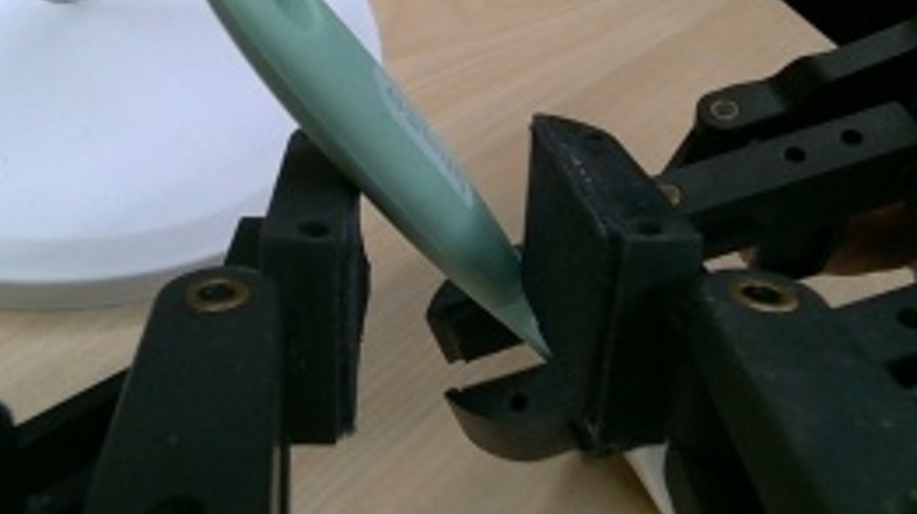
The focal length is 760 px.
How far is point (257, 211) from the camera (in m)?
0.206
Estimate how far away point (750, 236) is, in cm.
13.8
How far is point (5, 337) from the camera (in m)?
0.171
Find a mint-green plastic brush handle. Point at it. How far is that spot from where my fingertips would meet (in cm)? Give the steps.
Where the fingertips would meet: at (463, 195), depth ≈ 11.2 cm
Mint-green plastic brush handle: at (327, 78), depth ≈ 8.9 cm
Forward = object depth - fingertip depth = 8.9 - 11.2 = -2.3 cm
Right of the fingertips ≈ -1.8 cm
Down from the fingertips ≈ -1.4 cm
Total distance = √(forward² + right² + down²) = √((-2.3)² + (-1.8)² + (-1.4)²) = 3.2 cm
